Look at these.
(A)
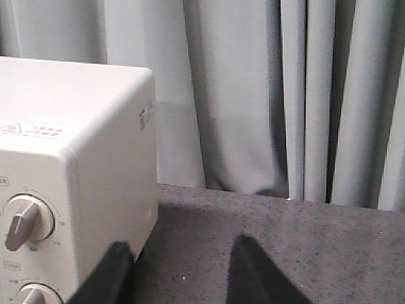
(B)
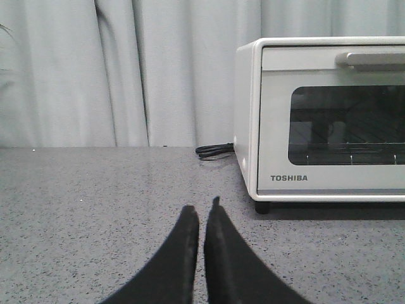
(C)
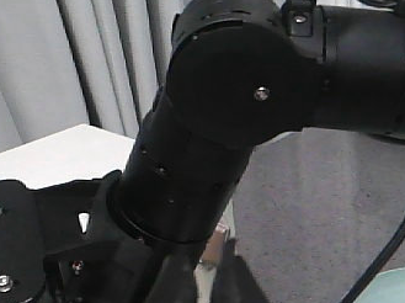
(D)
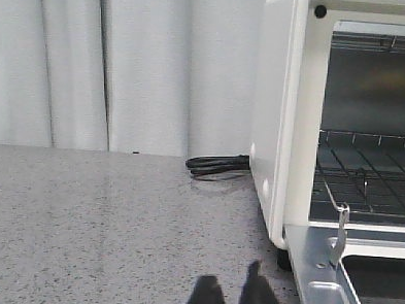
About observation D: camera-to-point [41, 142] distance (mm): 695
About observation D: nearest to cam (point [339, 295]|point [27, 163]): point [339, 295]
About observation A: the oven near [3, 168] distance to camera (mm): 350
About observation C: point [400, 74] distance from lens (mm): 240
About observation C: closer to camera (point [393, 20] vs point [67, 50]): point [393, 20]
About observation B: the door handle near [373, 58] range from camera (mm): 292
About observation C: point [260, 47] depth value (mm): 229
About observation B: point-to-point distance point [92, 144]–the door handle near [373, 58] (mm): 585
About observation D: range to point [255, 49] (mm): 659
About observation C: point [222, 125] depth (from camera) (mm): 245
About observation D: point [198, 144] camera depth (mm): 700
